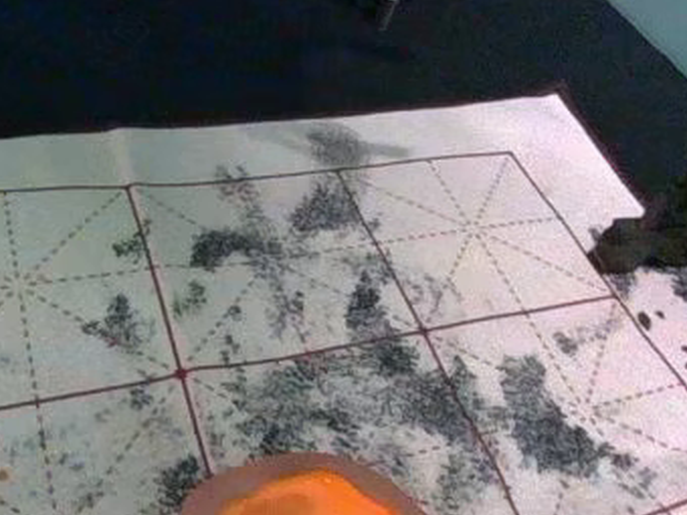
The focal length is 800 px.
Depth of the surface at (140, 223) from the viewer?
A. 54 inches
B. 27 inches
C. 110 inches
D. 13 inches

D. 13 inches

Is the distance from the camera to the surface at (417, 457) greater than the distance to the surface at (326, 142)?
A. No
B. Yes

A. No

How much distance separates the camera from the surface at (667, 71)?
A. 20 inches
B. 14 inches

A. 20 inches

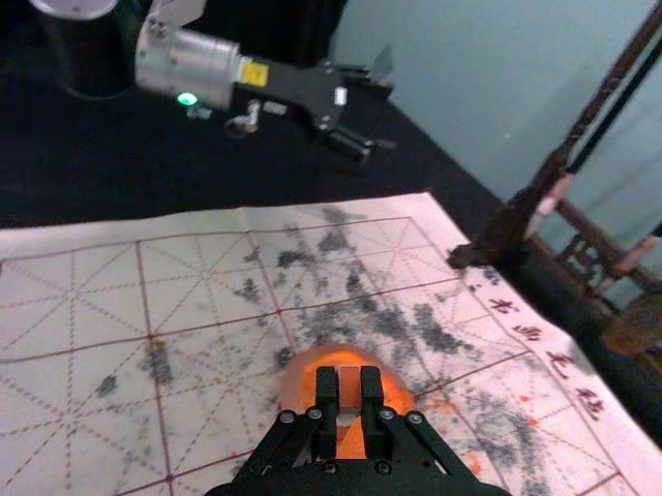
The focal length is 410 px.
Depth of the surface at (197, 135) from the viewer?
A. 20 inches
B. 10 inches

A. 20 inches

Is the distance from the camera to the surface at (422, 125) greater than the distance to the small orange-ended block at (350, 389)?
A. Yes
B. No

A. Yes

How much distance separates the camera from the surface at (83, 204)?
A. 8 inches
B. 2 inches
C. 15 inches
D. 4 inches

C. 15 inches

